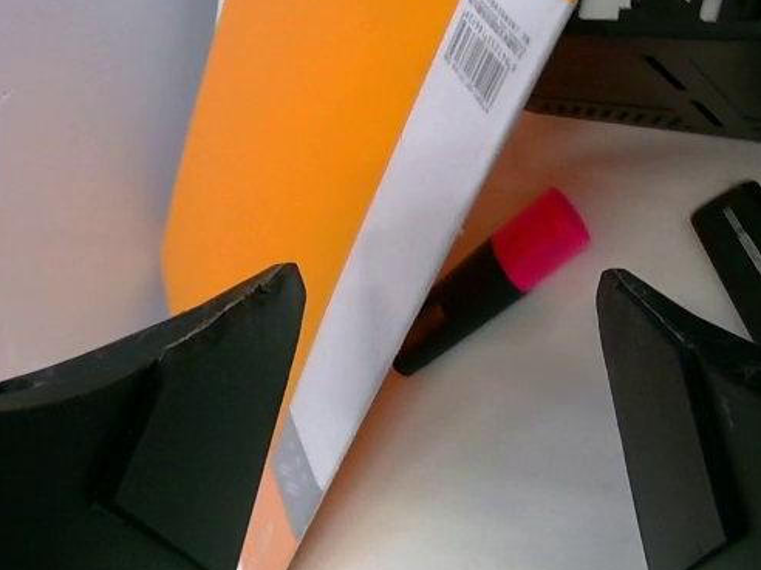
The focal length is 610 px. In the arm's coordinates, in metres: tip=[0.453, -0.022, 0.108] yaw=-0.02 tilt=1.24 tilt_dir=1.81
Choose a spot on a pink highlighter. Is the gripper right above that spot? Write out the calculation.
Pink highlighter: pixel (505, 277)
Going straight down, the gripper lands at: (602, 313)
Error right in the image ≈ -0.032 m
Error up in the image ≈ 0.014 m
Image right, in the arm's axes = (cos(yaw), sin(yaw)) = (cos(-0.02), sin(-0.02)) = (1.000, -0.020)
Image up, in the arm's axes = (-sin(yaw), cos(yaw)) = (0.020, 1.000)
Move = error right · image right + error up · image up = -0.032 · (1.000, -0.020) + 0.014 · (0.020, 1.000) = (-0.032, 0.015) m
Goal = tip + move = (0.453, -0.022) + (-0.032, 0.015) = (0.421, -0.007) m
Length of the move = √((-0.032)² + 0.015²) = 0.035 m
Lined up (within 0.02 m)? 0.035 ≥ 0.02, so no
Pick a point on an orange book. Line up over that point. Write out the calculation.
Orange book: pixel (327, 115)
Going straight down, the gripper lands at: (602, 313)
Error right in the image ≈ -0.057 m
Error up in the image ≈ 0.061 m
Image right, in the arm's axes = (cos(yaw), sin(yaw)) = (cos(-0.02), sin(-0.02)) = (1.000, -0.020)
Image up, in the arm's axes = (-sin(yaw), cos(yaw)) = (0.020, 1.000)
Move = error right · image right + error up · image up = -0.057 · (1.000, -0.020) + 0.061 · (0.020, 1.000) = (-0.056, 0.062) m
Goal = tip + move = (0.453, -0.022) + (-0.056, 0.062) = (0.397, 0.040) m
Length of the move = √((-0.056)² + 0.062²) = 0.084 m
Lined up already (within 0.02 m)? 0.084 ≥ 0.02, so no
